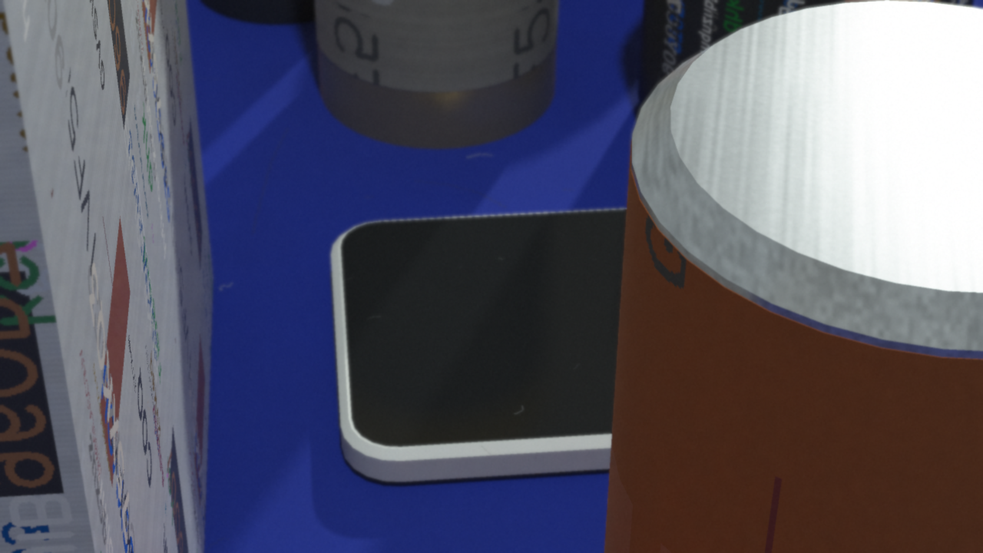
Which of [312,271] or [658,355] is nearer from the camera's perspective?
[658,355]

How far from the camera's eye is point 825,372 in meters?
0.185

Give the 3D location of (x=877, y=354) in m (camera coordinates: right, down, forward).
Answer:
(0.037, 0.008, 0.181)

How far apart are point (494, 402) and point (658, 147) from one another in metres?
0.144

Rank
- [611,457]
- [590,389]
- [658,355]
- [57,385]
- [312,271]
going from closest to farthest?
[57,385]
[658,355]
[611,457]
[590,389]
[312,271]

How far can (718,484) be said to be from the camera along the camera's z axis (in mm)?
202

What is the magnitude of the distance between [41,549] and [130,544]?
31 millimetres

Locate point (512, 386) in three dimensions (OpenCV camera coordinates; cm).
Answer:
(0.4, 2.0, 34.3)

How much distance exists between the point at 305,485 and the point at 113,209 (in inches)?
5.15

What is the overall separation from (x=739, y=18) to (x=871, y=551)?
20.3 cm

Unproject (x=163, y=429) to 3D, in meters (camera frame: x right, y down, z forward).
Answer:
(-0.045, 0.021, 0.257)

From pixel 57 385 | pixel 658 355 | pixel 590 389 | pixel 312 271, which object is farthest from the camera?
pixel 312 271

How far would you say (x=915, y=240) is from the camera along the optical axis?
18.6 centimetres

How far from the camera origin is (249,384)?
356 millimetres

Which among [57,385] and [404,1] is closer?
[57,385]

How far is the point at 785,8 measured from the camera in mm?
376

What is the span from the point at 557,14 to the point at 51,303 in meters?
0.277

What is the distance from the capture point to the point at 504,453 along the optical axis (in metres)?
0.331

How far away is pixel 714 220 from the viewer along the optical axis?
0.191 metres

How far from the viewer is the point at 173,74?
0.307m

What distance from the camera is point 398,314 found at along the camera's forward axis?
0.360 m

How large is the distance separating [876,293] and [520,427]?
0.159 m

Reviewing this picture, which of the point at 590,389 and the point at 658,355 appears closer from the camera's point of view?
the point at 658,355
